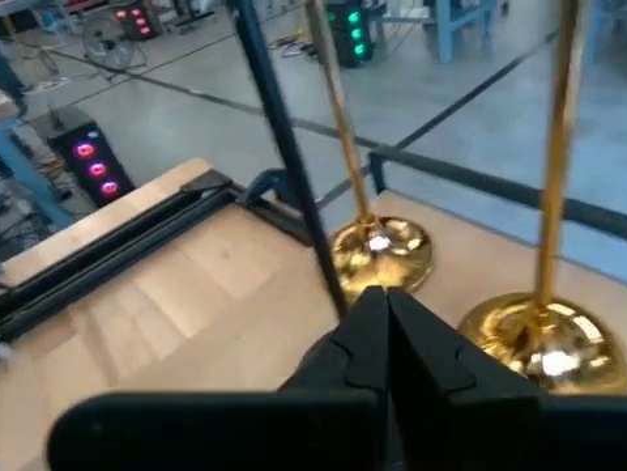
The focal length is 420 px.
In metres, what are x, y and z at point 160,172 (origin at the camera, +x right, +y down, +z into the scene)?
(-0.951, -0.397, 2.728)

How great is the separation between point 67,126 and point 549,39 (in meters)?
3.137

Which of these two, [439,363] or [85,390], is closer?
[439,363]

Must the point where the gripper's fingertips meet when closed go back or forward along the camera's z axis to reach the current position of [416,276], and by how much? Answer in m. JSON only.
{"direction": "forward", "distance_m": 0.108}

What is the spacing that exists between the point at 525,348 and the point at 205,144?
2.914m

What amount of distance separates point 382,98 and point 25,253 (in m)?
2.511

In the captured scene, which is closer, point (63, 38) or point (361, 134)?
point (361, 134)

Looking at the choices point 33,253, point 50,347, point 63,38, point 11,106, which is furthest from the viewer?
point 63,38

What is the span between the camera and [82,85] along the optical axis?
471.1 centimetres

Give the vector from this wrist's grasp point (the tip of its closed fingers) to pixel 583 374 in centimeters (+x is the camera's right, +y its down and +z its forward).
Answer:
(8.1, 3.4, 4.2)

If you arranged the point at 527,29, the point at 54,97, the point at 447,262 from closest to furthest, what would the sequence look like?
the point at 447,262, the point at 527,29, the point at 54,97

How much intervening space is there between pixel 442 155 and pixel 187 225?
176.4 centimetres

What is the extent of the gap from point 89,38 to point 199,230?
18.836 feet

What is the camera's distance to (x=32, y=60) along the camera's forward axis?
207.83 inches

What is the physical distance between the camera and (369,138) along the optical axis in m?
2.432

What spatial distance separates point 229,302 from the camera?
0.459 metres

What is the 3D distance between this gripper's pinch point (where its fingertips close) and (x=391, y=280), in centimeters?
10.9

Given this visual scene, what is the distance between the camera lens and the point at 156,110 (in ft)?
12.214

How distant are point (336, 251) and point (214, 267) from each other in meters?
0.311

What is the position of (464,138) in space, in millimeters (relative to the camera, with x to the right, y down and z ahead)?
(796, -513, 2168)

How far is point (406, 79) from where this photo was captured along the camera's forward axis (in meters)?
2.966

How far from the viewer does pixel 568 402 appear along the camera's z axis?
34 millimetres

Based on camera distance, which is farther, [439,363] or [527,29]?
[527,29]

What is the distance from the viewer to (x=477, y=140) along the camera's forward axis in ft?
6.977

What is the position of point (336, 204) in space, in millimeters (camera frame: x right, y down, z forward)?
(112, -145, 2001)

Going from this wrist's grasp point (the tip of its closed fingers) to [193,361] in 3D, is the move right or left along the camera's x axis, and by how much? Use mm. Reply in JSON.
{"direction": "left", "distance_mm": 79}

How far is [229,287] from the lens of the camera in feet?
1.574
